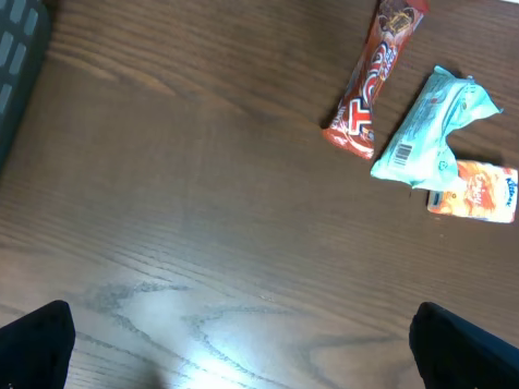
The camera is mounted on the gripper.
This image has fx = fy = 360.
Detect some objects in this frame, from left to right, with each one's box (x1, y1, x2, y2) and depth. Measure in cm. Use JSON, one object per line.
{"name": "red snack wrapper", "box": [323, 0, 429, 159], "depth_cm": 34.0}
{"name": "teal plastic wrapper", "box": [371, 66, 500, 191], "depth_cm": 32.7}
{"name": "orange and white packet", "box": [427, 161, 519, 223], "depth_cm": 33.9}

